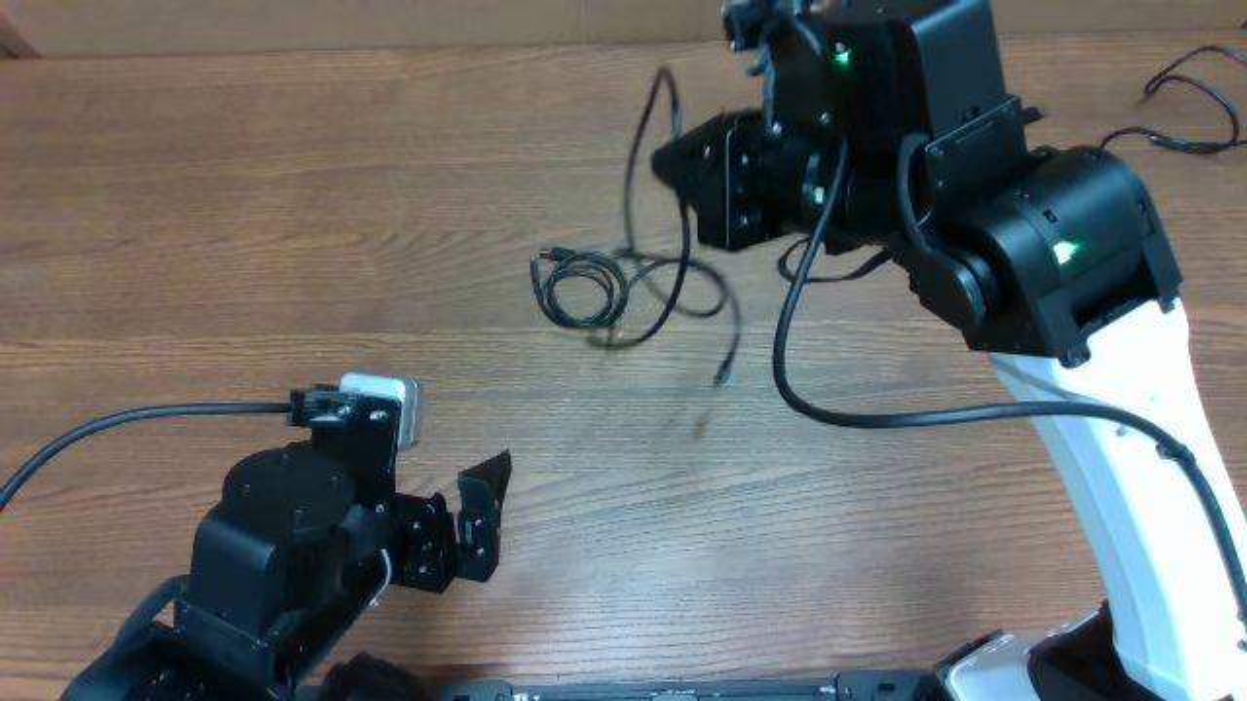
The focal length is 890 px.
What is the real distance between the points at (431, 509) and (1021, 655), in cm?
37.4
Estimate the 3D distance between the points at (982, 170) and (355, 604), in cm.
37.7
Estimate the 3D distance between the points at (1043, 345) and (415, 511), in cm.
33.6
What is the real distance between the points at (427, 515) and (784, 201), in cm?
26.2
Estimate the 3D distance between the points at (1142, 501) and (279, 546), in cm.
36.1
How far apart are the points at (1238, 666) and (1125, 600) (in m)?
0.05
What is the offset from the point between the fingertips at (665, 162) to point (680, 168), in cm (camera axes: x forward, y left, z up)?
-0.7, -0.9, -0.5
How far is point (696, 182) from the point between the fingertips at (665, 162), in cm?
3.1
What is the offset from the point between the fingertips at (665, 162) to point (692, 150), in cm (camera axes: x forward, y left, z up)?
-4.0, -1.4, -0.2
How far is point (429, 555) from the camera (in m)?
0.52
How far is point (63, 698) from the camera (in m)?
0.38
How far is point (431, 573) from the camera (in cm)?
52.1
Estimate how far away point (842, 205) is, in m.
0.44
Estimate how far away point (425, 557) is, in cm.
51.8
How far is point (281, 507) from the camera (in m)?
0.39
